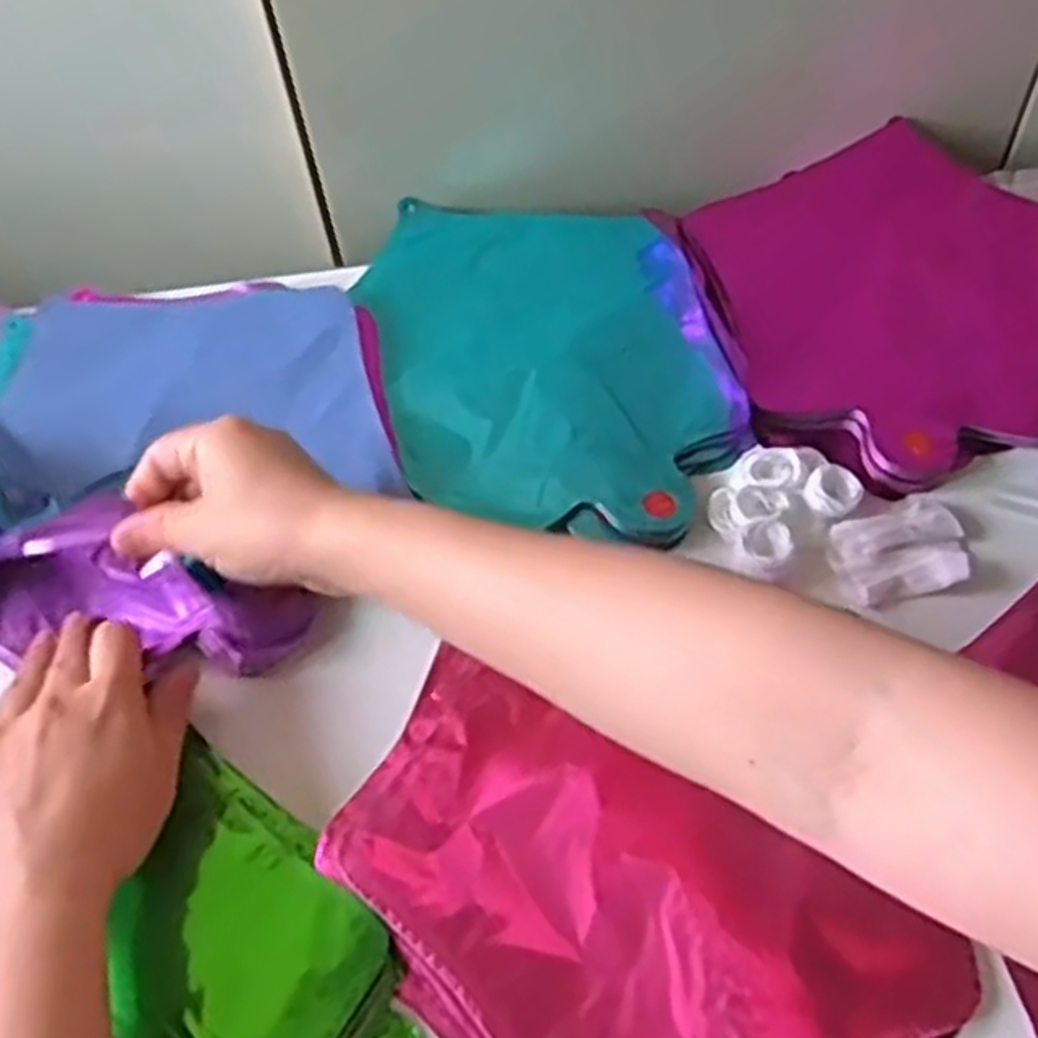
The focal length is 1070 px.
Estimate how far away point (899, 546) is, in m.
0.495
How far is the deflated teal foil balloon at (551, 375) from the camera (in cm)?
56.6
